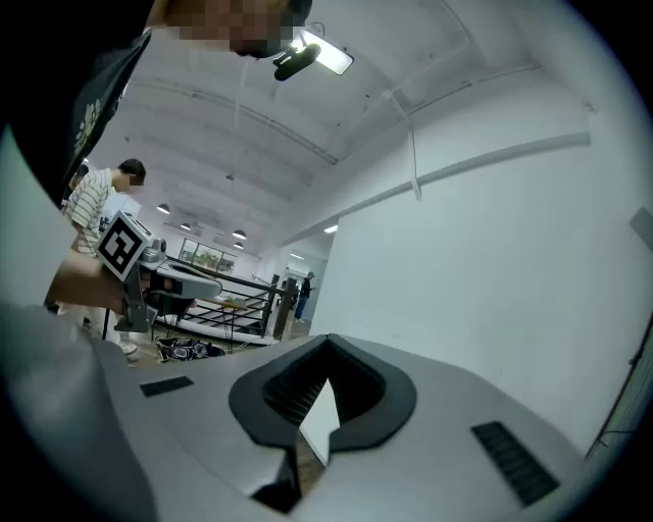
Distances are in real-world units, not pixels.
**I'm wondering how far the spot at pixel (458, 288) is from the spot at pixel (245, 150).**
405 cm

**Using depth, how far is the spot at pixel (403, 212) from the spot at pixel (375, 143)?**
126 cm

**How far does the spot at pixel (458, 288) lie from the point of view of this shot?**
64 cm

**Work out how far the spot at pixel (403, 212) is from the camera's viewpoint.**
109 cm

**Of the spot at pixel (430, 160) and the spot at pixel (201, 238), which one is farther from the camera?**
The spot at pixel (201, 238)

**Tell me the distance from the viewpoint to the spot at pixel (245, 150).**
267 cm

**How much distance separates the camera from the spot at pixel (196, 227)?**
492 cm

